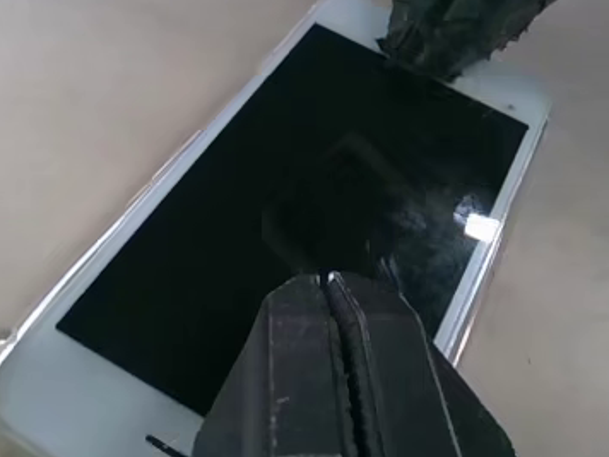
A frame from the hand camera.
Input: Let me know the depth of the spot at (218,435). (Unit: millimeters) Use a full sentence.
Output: Along the camera's viewing axis, the spot at (218,435) is 67 mm out.
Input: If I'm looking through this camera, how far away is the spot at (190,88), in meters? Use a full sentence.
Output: Measured from the camera, the spot at (190,88) is 0.139 m away.
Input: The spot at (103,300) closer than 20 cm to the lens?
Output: yes
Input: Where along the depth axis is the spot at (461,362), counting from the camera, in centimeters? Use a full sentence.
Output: In this image, the depth of the spot at (461,362) is roughly 11.9 cm.
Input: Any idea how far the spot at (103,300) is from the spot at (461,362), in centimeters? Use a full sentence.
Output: A string stretched from the spot at (103,300) to the spot at (461,362) would measure 6.2 cm.
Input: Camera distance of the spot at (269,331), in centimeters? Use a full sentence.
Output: The range from the camera to the spot at (269,331) is 8.2 cm.
